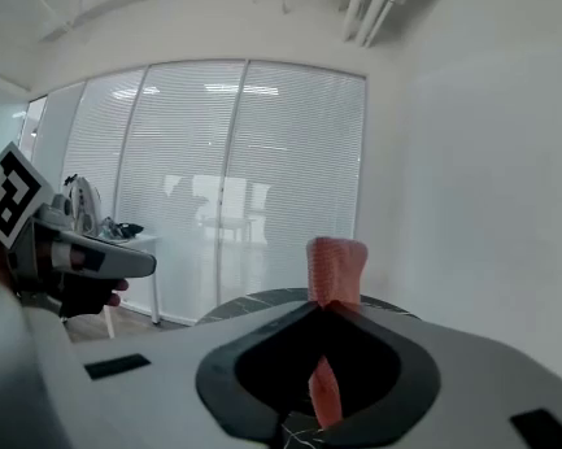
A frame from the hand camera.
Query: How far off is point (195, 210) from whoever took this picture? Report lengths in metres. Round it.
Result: About 1.55 metres
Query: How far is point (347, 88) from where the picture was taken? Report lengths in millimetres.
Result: About 1356 millimetres
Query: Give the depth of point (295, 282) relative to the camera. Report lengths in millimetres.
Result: About 1534 millimetres
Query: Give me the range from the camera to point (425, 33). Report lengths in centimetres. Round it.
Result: About 77 centimetres
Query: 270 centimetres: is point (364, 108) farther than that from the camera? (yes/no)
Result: No
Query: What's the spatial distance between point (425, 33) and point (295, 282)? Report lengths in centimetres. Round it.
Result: About 217 centimetres
